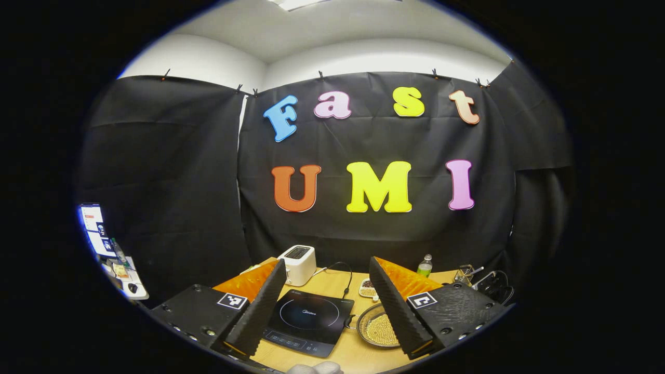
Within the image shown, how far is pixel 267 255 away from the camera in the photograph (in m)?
0.951

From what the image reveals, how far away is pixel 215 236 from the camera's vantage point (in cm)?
77.5

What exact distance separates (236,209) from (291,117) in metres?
0.749

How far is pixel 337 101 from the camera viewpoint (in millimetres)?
847

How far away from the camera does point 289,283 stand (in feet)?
1.953

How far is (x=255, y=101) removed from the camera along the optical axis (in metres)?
1.024

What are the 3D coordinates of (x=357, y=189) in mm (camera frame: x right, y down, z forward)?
(137, 0, 833)

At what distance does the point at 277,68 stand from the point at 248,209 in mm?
1792

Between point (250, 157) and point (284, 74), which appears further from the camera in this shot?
point (284, 74)

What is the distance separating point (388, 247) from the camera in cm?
78.9

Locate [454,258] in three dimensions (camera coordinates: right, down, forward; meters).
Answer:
(0.703, 0.444, 0.667)

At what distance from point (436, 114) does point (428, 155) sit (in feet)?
0.932

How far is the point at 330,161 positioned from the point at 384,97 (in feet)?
1.719

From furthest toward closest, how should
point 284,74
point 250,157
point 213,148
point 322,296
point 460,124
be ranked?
point 284,74 > point 250,157 > point 213,148 > point 460,124 > point 322,296

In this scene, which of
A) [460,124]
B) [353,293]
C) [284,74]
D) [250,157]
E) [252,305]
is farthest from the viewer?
[284,74]

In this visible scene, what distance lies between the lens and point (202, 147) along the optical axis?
743 mm

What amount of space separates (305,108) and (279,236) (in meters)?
0.903

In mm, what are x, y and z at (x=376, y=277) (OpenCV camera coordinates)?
(40, 86, 122)

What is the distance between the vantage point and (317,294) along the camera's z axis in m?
0.564

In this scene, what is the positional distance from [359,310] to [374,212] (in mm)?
532

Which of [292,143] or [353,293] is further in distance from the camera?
[292,143]

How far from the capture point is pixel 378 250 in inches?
31.59

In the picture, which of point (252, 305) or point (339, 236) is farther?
point (339, 236)
